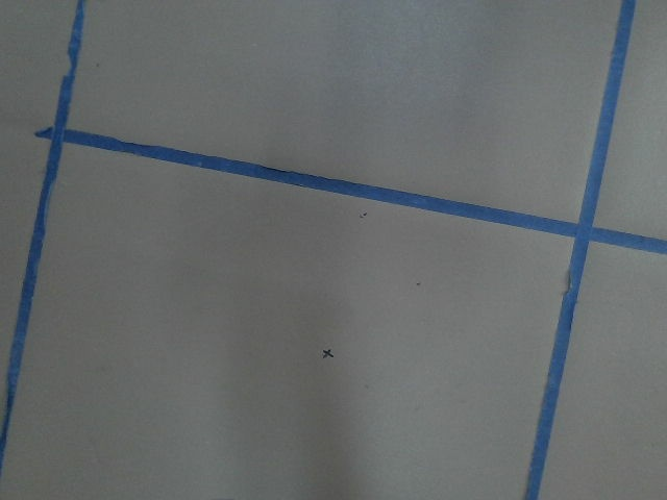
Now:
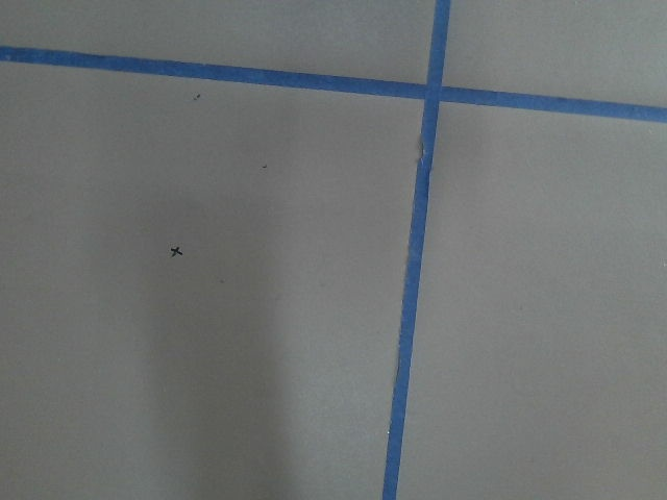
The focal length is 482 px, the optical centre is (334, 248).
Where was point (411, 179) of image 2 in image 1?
[556, 310]
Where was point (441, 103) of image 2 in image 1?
[590, 243]
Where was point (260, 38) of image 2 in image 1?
[426, 168]
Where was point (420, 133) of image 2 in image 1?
[568, 268]
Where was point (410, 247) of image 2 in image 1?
[549, 374]
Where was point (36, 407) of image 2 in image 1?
[177, 485]
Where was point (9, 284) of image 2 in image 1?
[170, 367]
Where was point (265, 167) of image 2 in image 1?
[418, 284]
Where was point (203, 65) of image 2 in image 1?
[372, 187]
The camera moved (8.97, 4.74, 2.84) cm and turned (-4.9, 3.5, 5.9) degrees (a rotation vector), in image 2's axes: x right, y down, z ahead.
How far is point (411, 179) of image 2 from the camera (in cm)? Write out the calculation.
Same point in image 1: (556, 310)
Lens distortion: small
Without the rotation = (556, 310) rotated by (4.9, -3.5, -5.9) degrees = (523, 247)
Parallax in x = 523 − 411 = 112 px
Pixels from centre = 523 − 334 = 189 px
Depth = (focal length × move right − pixels from centre × move ahead) ÷ parallax = (482 × 8.97 − 189 × 2.84) ÷ 112 = (4323.54 − 536.76) ÷ 112 = 3786.78 ÷ 112 = 33.8 cm
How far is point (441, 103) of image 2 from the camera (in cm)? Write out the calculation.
Same point in image 1: (590, 243)
Lens distortion: small
Without the rotation = (590, 243) rotated by (4.9, -3.5, -5.9) degrees = (551, 178)
Parallax in x = 551 − 441 = 110 px
Pixels from centre = 551 − 334 = 217 px
Depth = (focal length × move right − pixels from centre × move ahead) ÷ parallax = (482 × 8.97 − 217 × 2.84) ÷ 110 = (4323.54 − 616.28) ÷ 110 = 3707.26 ÷ 110 = 33.7 cm
